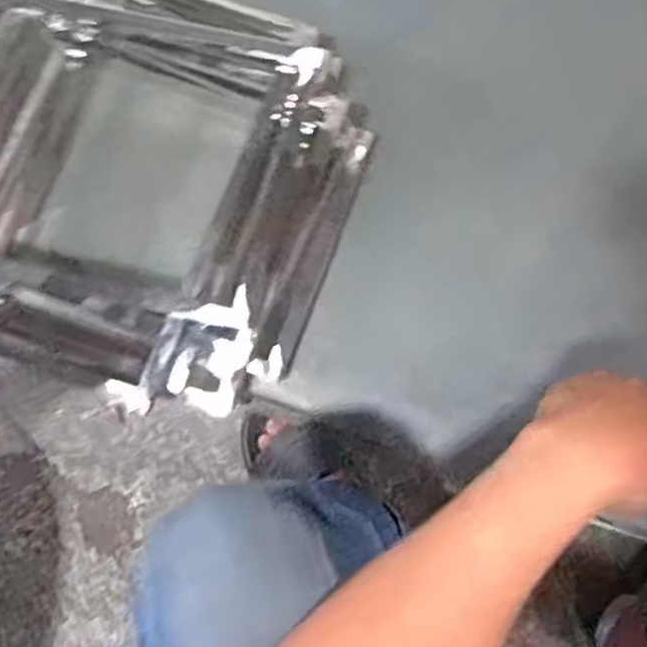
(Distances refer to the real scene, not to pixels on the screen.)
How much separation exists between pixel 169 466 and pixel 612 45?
0.701m

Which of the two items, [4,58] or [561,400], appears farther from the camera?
[4,58]

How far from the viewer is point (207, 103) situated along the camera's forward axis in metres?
0.768

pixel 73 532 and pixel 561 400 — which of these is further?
pixel 73 532

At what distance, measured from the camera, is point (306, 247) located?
680 millimetres

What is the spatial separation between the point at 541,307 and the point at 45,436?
1.962ft

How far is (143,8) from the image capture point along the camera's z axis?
681mm

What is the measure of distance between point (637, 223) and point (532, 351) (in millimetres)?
179

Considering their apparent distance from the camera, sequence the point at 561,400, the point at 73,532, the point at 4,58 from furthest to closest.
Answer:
the point at 73,532 > the point at 4,58 > the point at 561,400

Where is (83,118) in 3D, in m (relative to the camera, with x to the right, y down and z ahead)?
(-0.241, -0.211, 0.752)

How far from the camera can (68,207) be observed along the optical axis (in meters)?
0.754

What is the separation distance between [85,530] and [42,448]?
0.355 feet

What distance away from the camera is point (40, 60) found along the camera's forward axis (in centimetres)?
72.0

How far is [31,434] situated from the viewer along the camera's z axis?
0.942 m

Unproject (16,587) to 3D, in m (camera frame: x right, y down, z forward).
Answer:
(-0.339, 0.287, 0.930)

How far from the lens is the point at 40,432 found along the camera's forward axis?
3.091 feet

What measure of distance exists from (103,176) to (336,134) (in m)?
0.254

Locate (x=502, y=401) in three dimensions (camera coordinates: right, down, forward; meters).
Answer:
(0.175, 0.072, 0.721)

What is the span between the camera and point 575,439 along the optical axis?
39.9cm

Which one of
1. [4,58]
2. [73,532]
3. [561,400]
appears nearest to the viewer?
[561,400]

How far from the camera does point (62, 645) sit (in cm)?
92.7

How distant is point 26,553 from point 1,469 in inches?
3.92
